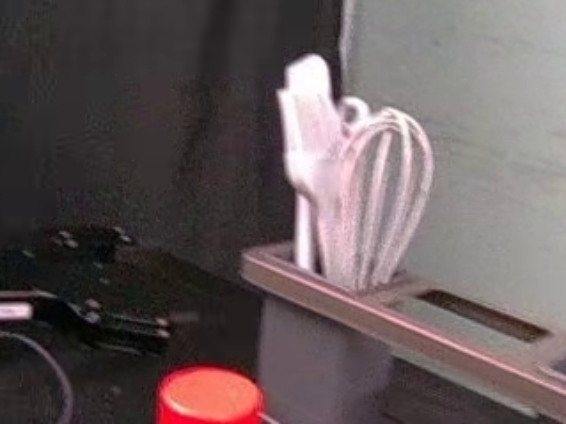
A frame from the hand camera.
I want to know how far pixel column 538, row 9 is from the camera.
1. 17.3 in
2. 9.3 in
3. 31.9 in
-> 3.
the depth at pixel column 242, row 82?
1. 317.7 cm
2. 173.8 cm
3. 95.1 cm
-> 3.
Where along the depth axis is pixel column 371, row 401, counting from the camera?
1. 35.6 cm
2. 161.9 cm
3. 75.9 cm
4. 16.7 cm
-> 1.
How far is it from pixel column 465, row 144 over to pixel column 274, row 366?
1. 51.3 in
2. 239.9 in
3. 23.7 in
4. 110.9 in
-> 3.
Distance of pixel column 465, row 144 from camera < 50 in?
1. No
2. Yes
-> 2.
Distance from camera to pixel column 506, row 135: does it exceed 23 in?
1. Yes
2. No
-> 1.
